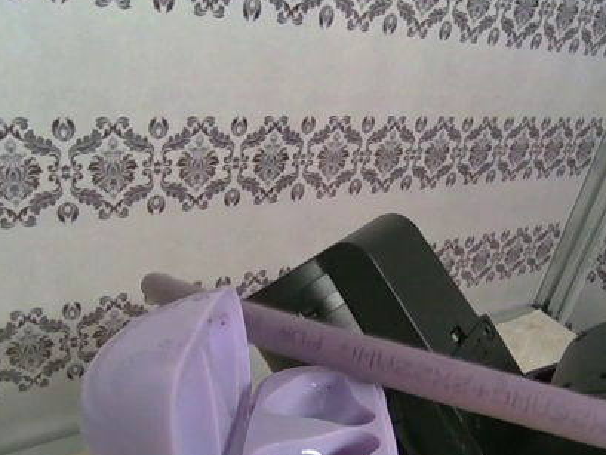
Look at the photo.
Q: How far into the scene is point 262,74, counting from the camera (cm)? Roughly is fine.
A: 42cm
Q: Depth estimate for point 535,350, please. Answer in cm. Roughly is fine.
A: 64cm
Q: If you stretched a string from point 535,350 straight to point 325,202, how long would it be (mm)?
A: 322mm
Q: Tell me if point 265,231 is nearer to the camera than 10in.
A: no
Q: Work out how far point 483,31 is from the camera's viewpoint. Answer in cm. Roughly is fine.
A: 51cm
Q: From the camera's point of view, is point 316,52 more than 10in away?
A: yes
